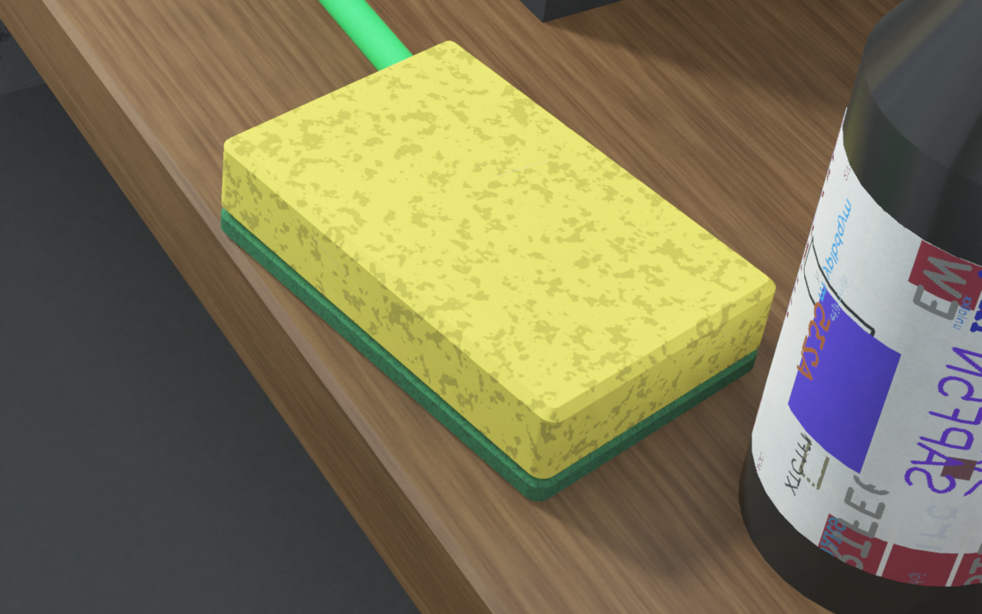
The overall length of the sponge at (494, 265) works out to 0.110 m.
